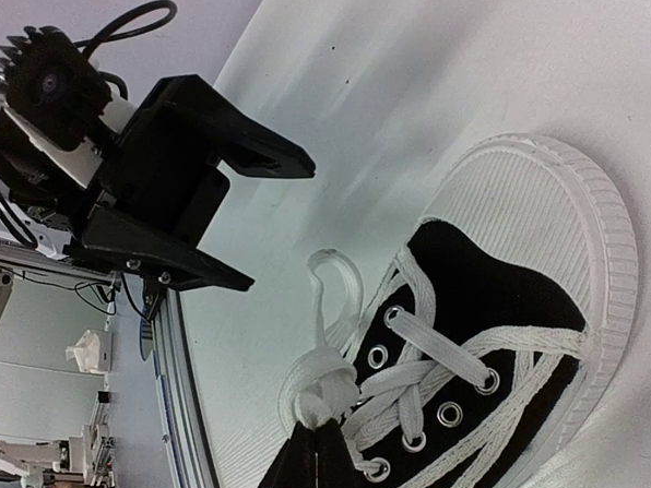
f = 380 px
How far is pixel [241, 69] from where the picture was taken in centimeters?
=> Around 46.6 centimetres.
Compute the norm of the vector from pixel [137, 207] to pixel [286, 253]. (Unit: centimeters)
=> Around 13.0 centimetres.
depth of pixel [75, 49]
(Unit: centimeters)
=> Around 11.6 centimetres.
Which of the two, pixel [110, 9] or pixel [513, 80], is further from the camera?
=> Pixel [110, 9].
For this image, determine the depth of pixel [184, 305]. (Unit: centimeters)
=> Around 44.5 centimetres.
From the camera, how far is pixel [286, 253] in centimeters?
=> Around 28.3 centimetres.
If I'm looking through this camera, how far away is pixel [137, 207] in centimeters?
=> Around 17.3 centimetres.
